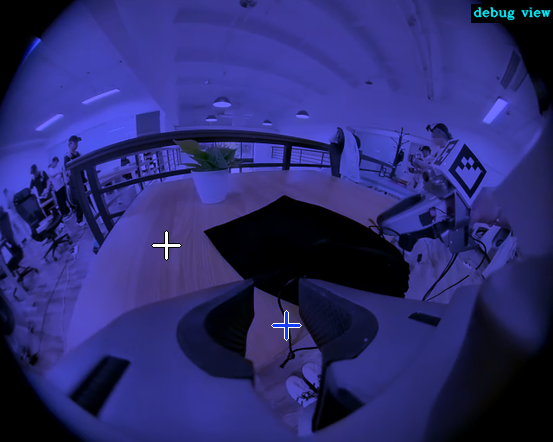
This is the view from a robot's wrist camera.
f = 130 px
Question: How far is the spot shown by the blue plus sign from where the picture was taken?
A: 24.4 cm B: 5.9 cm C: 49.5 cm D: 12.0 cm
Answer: D

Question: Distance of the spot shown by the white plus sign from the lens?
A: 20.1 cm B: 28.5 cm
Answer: A

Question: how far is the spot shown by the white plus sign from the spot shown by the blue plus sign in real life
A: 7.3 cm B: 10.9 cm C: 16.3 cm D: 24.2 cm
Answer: D

